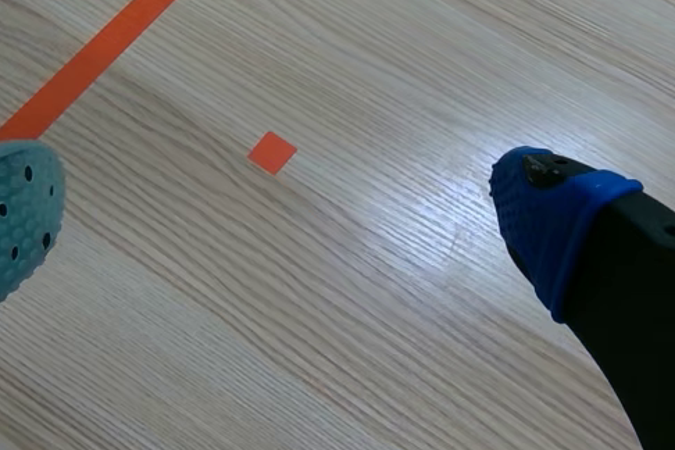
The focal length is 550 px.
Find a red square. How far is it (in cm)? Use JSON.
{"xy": [271, 153], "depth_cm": 29.9}
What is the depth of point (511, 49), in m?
0.34
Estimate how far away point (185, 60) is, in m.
0.32
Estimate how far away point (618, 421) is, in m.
0.26
